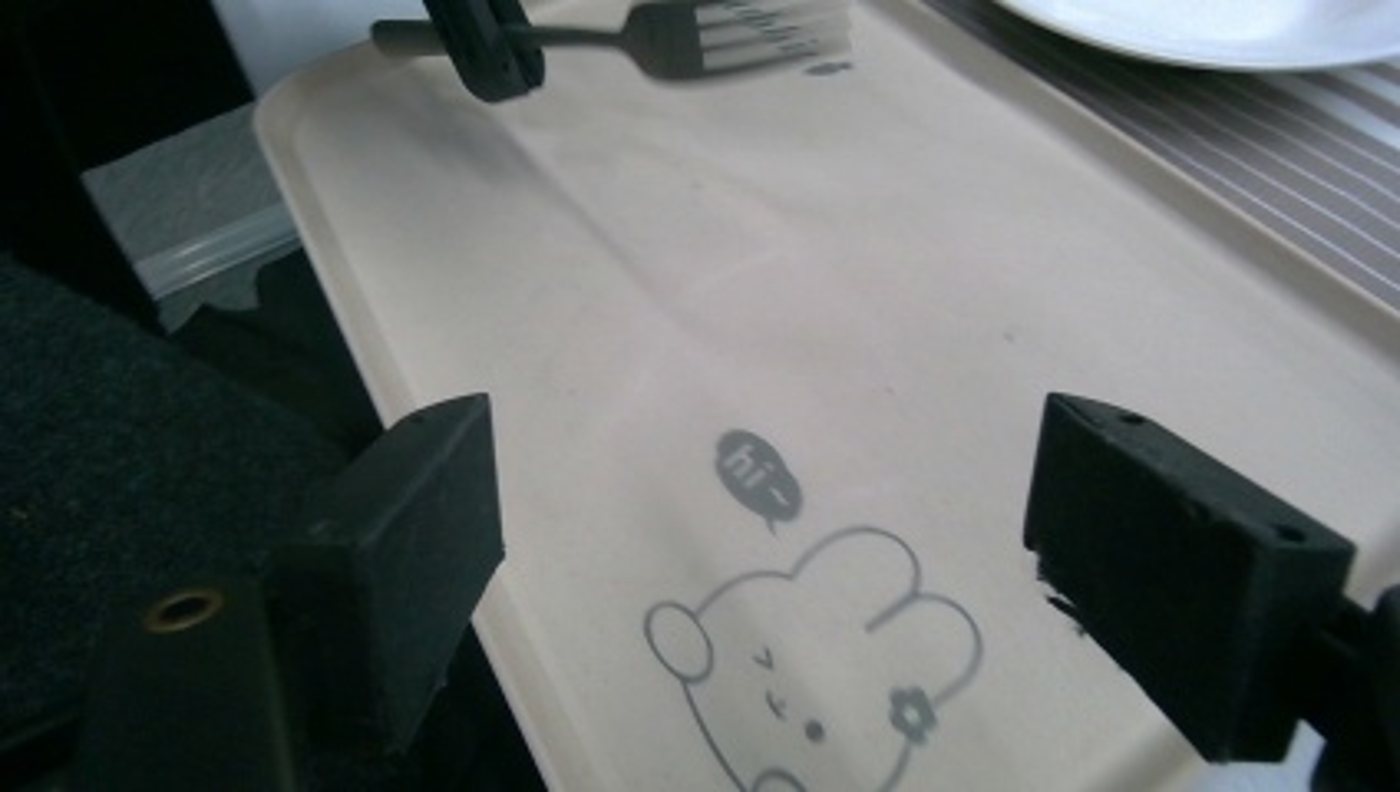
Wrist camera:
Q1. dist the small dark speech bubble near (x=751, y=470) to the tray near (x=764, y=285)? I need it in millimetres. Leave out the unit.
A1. 69

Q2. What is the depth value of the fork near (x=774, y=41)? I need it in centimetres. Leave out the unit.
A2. 31.6

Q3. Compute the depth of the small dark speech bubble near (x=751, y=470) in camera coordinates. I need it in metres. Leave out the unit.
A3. 0.208

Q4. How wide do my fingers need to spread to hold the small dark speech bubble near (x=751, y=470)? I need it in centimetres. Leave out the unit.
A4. 1.7

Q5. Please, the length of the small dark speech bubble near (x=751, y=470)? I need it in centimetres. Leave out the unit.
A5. 3.0

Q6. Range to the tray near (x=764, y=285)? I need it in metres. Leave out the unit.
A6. 0.244

